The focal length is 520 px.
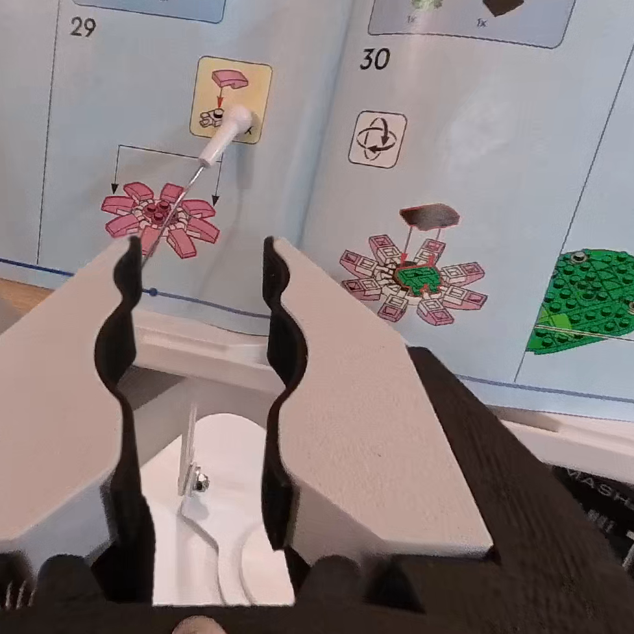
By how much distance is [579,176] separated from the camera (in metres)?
0.173

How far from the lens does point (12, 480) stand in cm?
6.5

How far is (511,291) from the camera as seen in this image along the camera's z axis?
0.180 meters

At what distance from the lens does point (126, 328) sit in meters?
0.103

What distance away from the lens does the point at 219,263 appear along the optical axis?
0.616ft

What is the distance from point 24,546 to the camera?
58 millimetres

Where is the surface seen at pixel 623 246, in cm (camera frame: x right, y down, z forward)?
(8.8, -2.2, 18.3)

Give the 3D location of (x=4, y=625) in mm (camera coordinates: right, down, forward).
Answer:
(-31, 31, 48)

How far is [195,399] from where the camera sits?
1.317ft

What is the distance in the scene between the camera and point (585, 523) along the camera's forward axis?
0.076 m

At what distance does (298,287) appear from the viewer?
0.366ft

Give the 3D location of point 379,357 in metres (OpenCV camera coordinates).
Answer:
(0.009, 0.007, 0.097)
